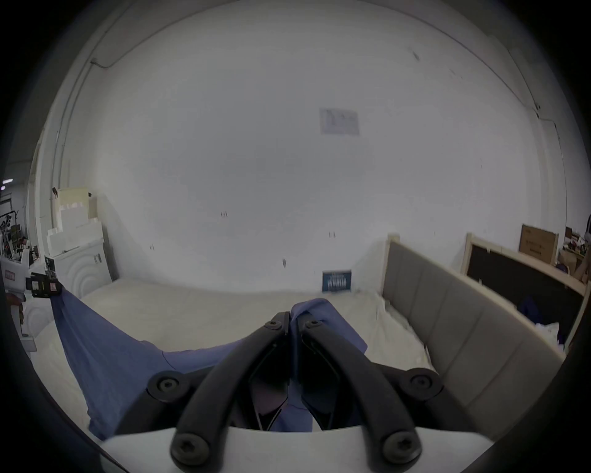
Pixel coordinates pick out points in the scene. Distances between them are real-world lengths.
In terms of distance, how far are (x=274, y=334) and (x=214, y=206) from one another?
99.5cm

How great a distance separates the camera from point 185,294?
2.978 feet

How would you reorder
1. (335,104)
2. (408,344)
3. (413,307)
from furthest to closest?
1. (335,104)
2. (413,307)
3. (408,344)

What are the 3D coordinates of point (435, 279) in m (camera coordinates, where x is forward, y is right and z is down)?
(0.470, 0.486, 0.148)

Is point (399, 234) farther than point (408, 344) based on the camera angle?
Yes

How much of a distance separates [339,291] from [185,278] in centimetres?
102.5

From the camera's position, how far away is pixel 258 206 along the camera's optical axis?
0.929m

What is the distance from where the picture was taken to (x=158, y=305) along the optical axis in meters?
0.737

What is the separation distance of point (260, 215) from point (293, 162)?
0.338 metres

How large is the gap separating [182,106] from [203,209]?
75.7cm

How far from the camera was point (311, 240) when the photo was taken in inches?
37.95

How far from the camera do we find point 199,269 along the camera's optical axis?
3.317 ft

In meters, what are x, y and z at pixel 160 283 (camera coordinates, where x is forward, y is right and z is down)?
(1.019, -1.009, 0.345)

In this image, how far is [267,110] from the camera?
0.808 m

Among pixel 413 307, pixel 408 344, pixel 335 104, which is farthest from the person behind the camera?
pixel 335 104

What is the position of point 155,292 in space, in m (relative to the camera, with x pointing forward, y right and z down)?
(0.877, -0.930, 0.364)

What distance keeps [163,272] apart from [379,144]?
5.438 feet

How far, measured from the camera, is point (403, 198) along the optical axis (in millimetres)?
900

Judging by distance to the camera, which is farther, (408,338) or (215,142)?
(215,142)

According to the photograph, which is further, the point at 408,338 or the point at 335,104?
the point at 335,104

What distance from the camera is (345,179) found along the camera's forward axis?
2.921 ft

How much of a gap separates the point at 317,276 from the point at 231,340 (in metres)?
0.596

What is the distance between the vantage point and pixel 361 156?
2.821ft
